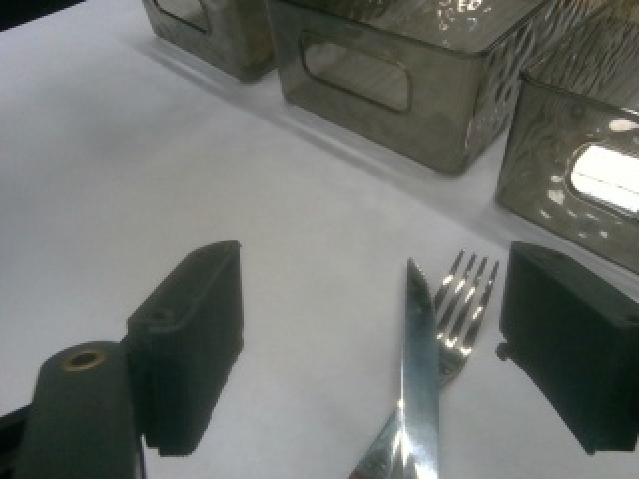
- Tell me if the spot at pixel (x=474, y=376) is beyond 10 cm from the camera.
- yes
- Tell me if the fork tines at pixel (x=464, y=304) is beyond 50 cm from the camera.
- no
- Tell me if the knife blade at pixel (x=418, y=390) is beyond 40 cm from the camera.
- no
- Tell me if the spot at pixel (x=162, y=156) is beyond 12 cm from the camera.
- yes
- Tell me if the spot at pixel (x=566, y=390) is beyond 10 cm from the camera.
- no
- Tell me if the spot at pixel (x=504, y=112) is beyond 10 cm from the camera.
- yes
